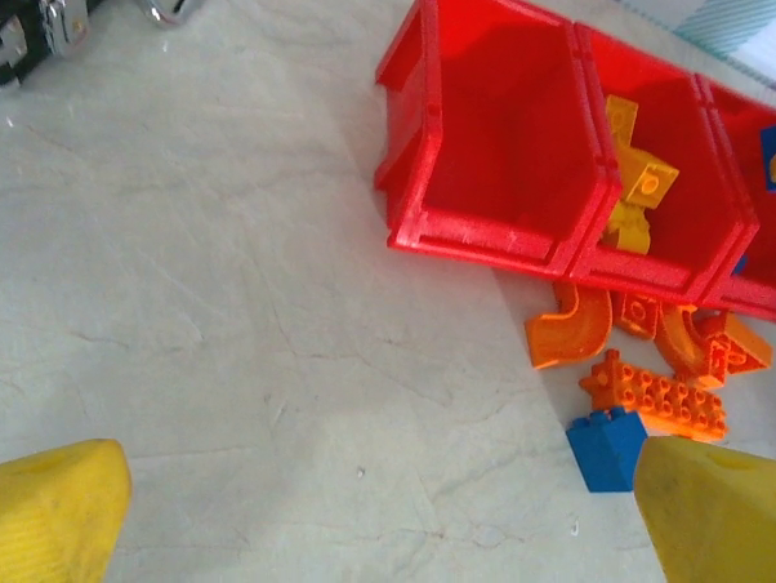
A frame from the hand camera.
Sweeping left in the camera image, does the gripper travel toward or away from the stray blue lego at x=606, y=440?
away from

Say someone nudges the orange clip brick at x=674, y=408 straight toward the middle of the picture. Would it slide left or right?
left

